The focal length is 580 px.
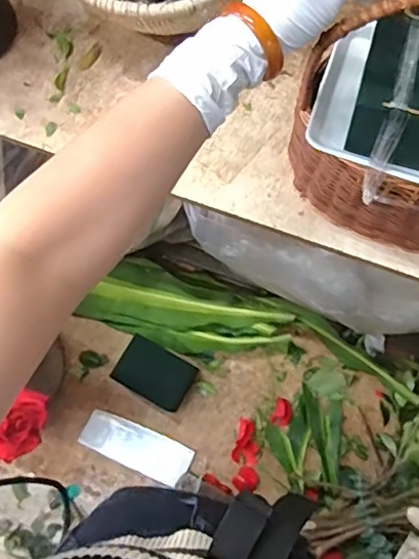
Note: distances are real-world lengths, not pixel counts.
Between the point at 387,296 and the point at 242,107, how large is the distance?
35.9 cm

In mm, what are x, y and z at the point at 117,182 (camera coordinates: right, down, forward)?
(-55, -59, 351)

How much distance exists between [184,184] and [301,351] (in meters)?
0.449

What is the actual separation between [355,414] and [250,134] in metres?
0.535

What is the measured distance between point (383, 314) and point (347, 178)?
372 millimetres

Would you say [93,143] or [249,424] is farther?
[249,424]

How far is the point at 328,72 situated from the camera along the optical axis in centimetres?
53.3

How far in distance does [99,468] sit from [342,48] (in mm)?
779

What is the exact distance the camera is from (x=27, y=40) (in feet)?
2.439

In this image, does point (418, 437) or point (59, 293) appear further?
point (418, 437)

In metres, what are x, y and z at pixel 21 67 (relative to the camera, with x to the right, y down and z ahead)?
(-0.239, -0.271, 0.733)

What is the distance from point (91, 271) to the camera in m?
0.358

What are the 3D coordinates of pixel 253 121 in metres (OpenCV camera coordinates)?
(0.053, -0.193, 0.684)

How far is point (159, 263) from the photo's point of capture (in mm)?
1063

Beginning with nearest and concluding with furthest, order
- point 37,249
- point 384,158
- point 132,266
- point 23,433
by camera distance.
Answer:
point 37,249
point 384,158
point 23,433
point 132,266

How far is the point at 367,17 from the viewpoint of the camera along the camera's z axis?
0.387m

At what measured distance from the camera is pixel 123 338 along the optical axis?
1.043m

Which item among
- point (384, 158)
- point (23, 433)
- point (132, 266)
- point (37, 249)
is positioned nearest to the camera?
point (37, 249)

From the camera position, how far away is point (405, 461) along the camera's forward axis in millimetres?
901

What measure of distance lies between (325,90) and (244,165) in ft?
0.532

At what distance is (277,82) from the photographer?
695mm

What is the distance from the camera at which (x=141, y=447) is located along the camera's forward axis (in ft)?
4.798

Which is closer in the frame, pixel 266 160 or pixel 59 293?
pixel 59 293
